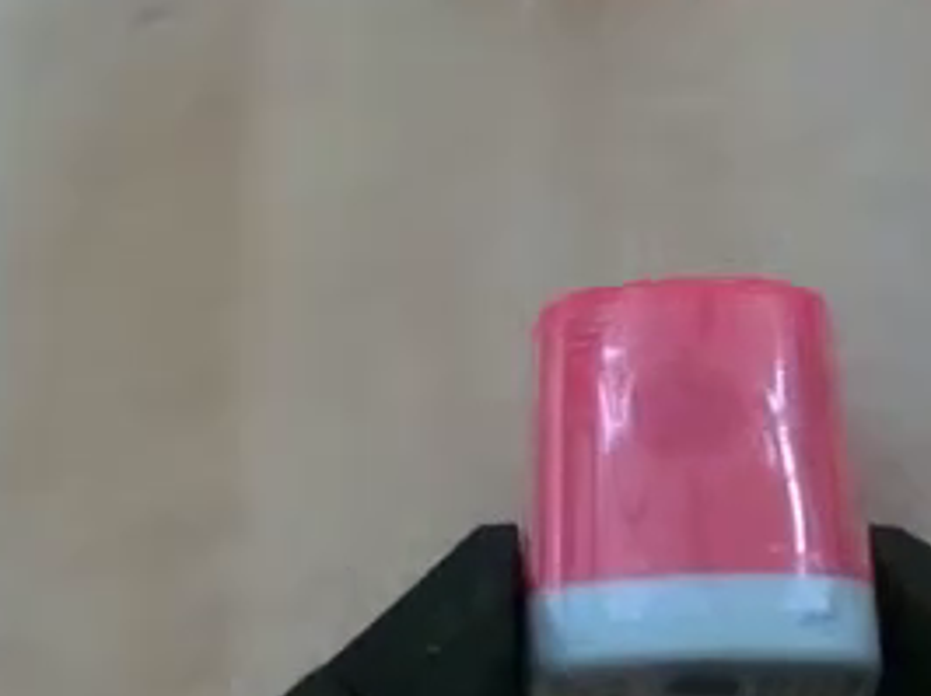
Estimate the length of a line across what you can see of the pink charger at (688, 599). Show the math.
Physical size ~ 2.7 cm
Opposite edges: (528, 606), (871, 592)
Apparent size = sqrt((871 - 528)**2 + (606 - 592)**2) = 343 px
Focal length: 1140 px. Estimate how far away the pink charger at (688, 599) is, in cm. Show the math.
Depth = focal length * physical size / apparent size = 1140 * 2.7 / 343 = 9.0 cm
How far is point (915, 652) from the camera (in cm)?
8.6
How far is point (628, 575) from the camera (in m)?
0.087
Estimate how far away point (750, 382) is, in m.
0.094
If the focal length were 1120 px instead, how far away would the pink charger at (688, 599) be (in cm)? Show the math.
Depth = focal length * physical size / apparent size = 1120 * 2.7 / 343 = 8.8 cm
